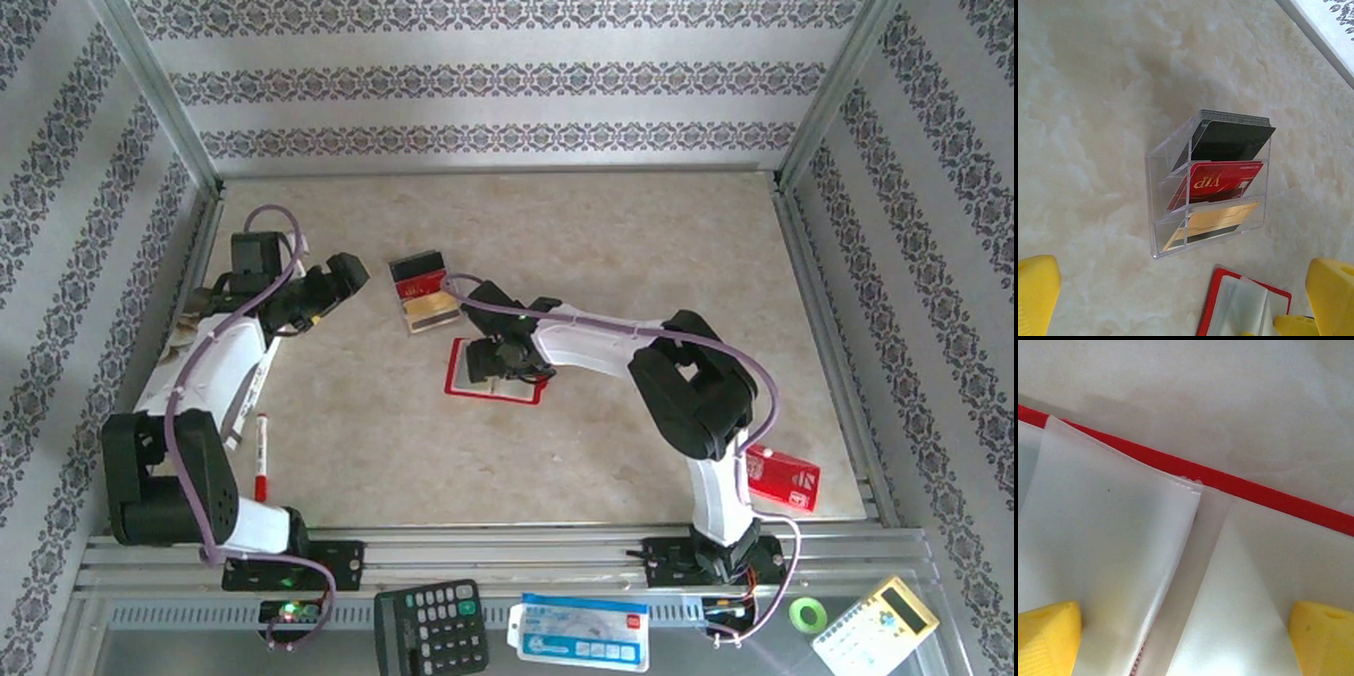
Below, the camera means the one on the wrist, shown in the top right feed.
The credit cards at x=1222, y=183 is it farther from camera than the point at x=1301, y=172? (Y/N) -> N
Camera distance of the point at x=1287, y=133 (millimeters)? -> The depth is 402 mm.
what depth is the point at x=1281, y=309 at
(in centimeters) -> It's 35.3 cm away.
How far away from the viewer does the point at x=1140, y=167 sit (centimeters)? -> Somewhere near 24.5 cm.
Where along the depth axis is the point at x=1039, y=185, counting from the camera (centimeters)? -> Roughly 19.2 cm from the viewpoint.
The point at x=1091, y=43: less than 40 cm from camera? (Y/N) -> Y
